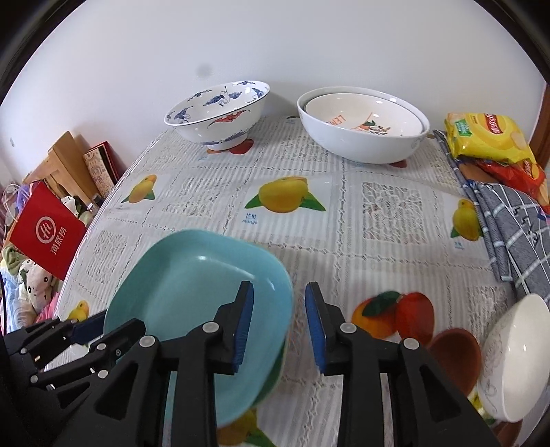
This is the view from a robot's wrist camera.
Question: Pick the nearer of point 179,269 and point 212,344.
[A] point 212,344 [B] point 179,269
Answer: A

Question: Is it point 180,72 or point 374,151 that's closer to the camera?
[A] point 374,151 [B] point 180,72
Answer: A

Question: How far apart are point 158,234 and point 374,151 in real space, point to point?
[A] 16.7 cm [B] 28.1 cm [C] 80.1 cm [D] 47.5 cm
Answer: B

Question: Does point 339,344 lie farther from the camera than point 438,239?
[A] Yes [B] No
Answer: B

